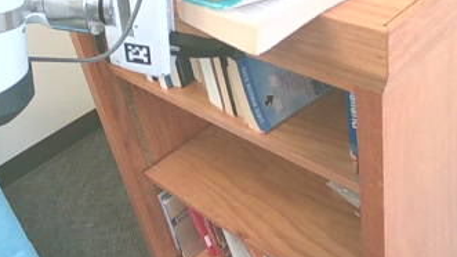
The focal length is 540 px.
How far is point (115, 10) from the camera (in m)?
0.592
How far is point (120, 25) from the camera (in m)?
0.610
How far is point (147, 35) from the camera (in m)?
0.611
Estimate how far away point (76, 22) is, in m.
0.579
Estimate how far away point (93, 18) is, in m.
0.586
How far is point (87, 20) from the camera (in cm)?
57.4
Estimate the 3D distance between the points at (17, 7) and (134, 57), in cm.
15.2
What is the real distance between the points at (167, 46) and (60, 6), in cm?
12.4
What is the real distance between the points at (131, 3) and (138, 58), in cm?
8.2
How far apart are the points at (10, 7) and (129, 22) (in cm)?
13.0
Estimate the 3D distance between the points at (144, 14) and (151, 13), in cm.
0.9
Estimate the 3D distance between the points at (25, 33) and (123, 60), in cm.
12.7
